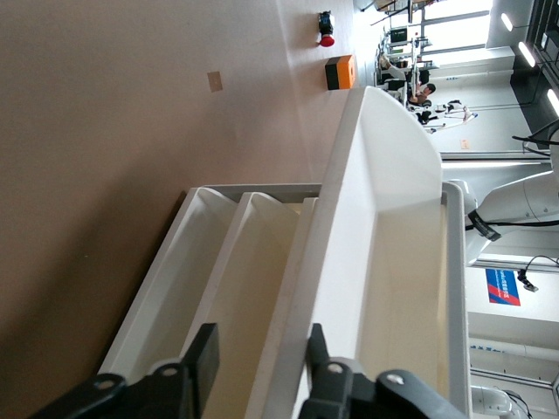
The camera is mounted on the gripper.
Of the surface at <400, 125> and the surface at <285, 121>, nearest the camera position is the surface at <400, 125>.
A string stretched from the surface at <285, 121> to the surface at <67, 146> would measure 46 centimetres.
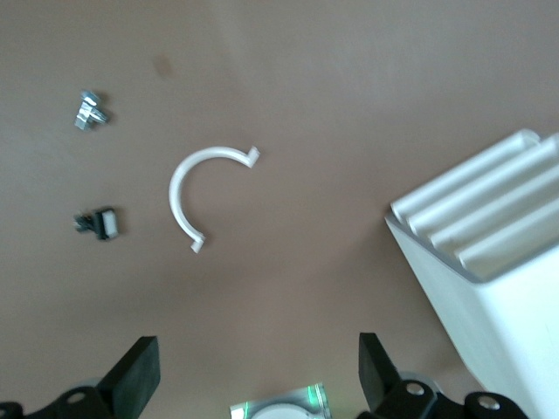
Of the surface at <476, 400> and the surface at <143, 112>, nearest the camera position is the surface at <476, 400>.
A string stretched from the surface at <538, 340> to the surface at <115, 125> would measure 61 centimetres.
